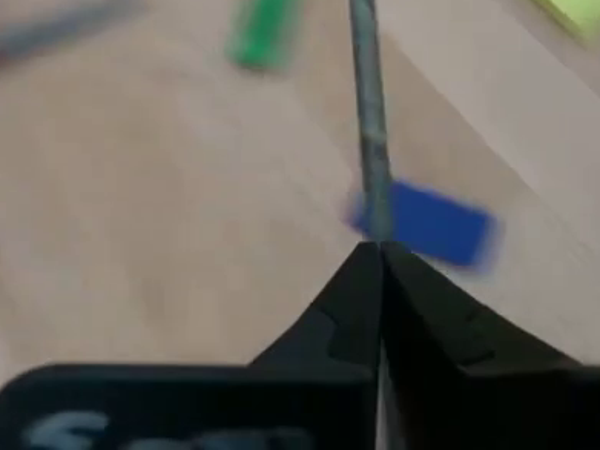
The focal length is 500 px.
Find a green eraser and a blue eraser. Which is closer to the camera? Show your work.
Green eraser: at (582, 6), depth ~ 20.1 cm
Blue eraser: at (442, 228), depth ~ 17.3 cm
Comparison: 17.3 < 20.1
Closer: blue eraser
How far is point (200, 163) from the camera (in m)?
0.204
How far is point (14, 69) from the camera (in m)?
0.238
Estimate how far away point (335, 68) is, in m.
0.213
